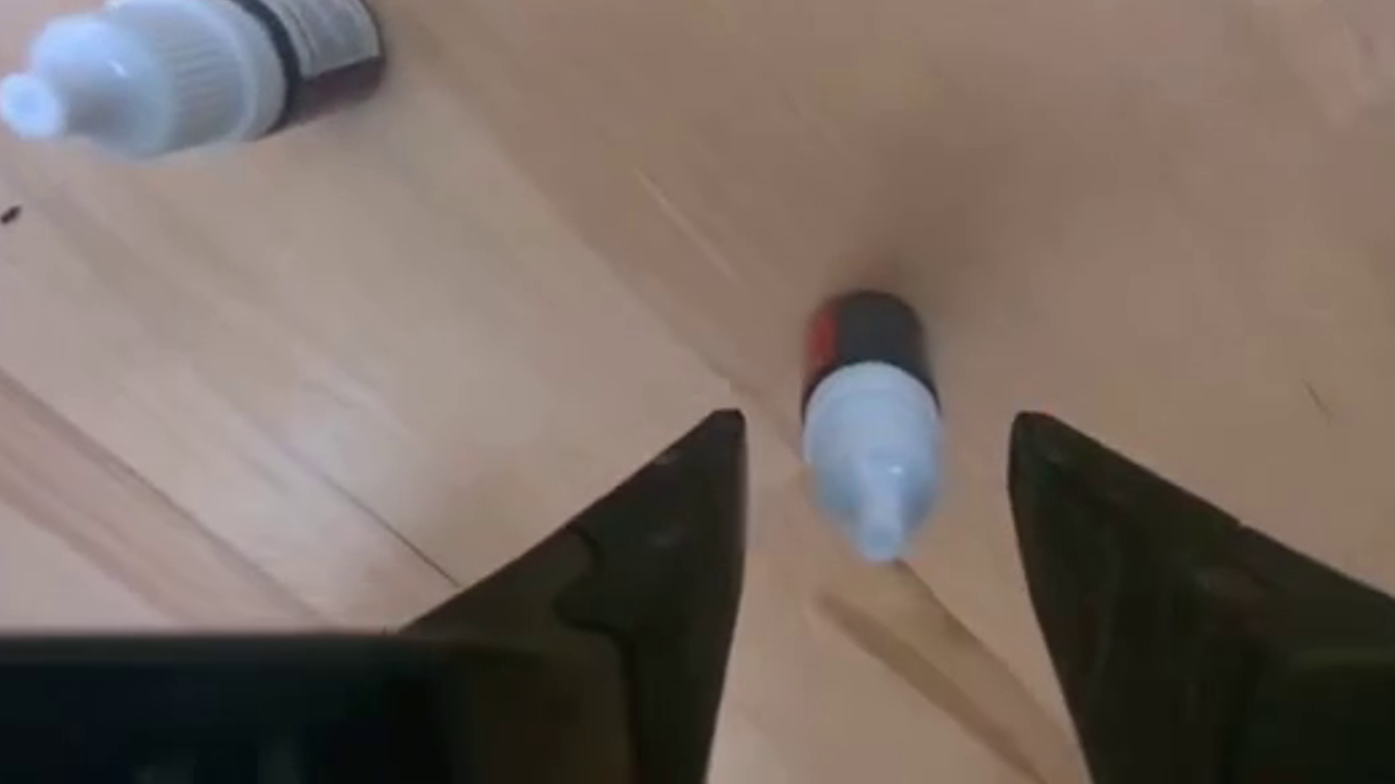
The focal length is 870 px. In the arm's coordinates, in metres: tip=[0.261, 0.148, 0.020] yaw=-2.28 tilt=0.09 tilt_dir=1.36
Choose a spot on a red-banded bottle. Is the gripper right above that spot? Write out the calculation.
Red-banded bottle: pixel (870, 417)
Going straight down, the gripper lands at: (902, 452)
Gap right in the picture ≈ -0.004 m
Gap up in the picture ≈ 0.006 m
Picture right, in the arm's axes = (cos(yaw), sin(yaw)) = (cos(-2.28), sin(-2.28)) = (-0.651, -0.759)
Picture up, in the arm's axes = (-sin(yaw), cos(yaw)) = (0.759, -0.651)
Move = gap right * picture right + gap up * picture up = -0.004 * (-0.651, -0.759) + 0.006 * (0.759, -0.651) = (0.007, -0.001) m
Target = tip + move = (0.261, 0.148) + (0.007, -0.001) = (0.268, 0.147) m
Length of the move = sqrt(0.007^2 + (-0.001)^2) = 0.007 m
Lined up (within 0.02 m)? 0.007 < 0.02, so yes
